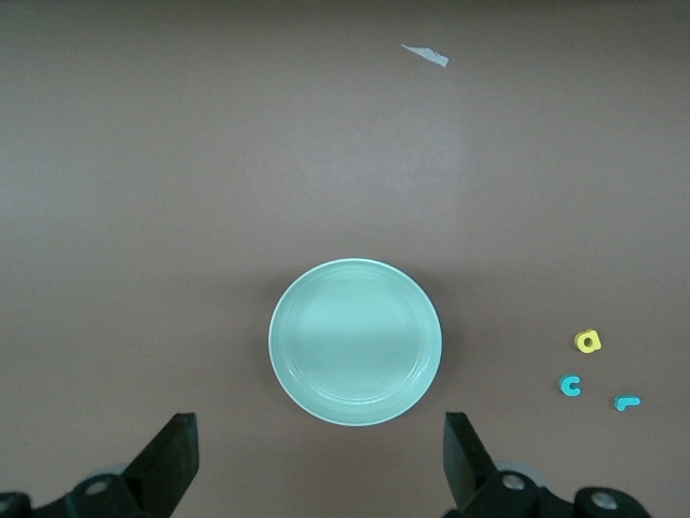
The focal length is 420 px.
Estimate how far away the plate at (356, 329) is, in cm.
47.8
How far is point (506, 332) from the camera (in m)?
0.49
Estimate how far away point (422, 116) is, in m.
0.47
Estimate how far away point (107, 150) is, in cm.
49.0
